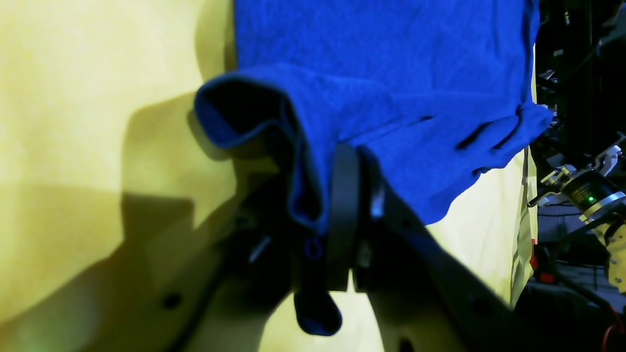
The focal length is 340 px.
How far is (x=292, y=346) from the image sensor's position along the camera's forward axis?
5.57 inches

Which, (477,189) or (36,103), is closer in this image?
(36,103)

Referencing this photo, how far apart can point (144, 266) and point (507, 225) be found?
45.5cm

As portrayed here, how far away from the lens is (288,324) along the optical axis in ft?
0.46

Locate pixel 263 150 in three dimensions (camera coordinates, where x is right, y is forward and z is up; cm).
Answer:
(-1.7, 12.1, 0.9)

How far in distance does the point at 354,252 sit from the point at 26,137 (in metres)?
0.08

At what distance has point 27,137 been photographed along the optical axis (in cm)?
8.0

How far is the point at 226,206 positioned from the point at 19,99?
0.06m

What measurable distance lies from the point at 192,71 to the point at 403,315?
9.5 centimetres

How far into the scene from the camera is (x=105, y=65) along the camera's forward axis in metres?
0.09

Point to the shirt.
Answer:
(377, 60)

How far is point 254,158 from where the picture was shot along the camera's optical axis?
121 millimetres

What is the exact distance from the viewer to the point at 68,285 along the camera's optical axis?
3.40 inches

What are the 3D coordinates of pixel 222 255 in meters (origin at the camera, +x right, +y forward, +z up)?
(-0.020, 0.075, -0.018)

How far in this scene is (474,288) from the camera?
0.207ft

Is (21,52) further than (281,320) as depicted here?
No

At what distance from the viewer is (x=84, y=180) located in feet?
0.29

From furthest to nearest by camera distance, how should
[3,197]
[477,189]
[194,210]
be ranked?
[477,189]
[194,210]
[3,197]
